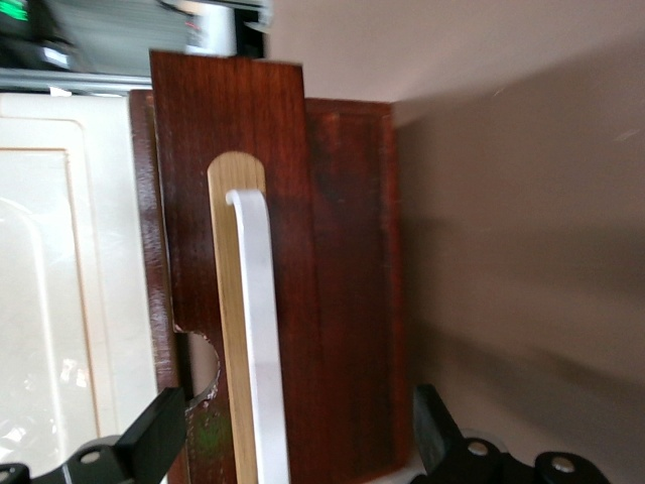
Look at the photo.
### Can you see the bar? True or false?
true

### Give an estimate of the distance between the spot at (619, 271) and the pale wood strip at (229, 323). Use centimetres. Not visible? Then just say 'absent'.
18.2

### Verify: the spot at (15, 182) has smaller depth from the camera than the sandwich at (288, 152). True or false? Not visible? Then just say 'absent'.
absent

